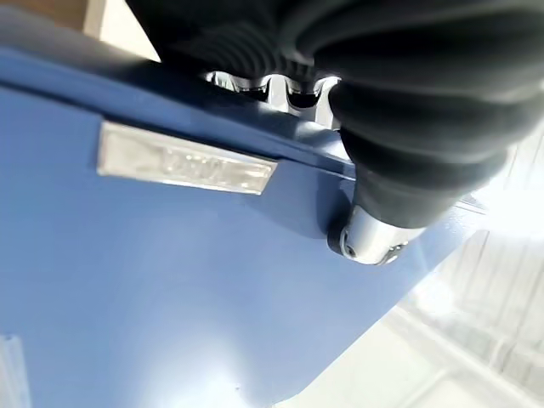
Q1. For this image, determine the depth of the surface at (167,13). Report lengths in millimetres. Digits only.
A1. 60

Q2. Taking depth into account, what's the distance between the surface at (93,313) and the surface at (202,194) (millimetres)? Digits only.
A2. 61

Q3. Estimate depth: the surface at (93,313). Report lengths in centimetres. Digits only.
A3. 9.6

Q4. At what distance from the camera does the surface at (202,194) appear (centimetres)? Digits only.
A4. 8.4

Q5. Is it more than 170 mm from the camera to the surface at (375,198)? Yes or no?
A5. No.

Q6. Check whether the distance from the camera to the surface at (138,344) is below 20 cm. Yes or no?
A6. Yes.

